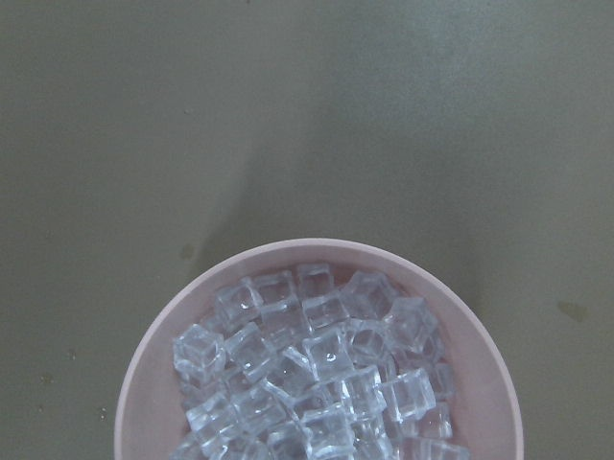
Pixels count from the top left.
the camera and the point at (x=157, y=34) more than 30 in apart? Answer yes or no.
No.
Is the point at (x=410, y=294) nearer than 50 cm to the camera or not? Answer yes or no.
Yes.
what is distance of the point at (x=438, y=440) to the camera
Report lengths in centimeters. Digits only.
26.0
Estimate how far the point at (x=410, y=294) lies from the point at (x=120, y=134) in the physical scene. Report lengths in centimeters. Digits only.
23.8
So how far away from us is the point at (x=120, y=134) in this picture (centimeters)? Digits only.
33.0
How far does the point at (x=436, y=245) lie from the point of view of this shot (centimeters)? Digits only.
32.0
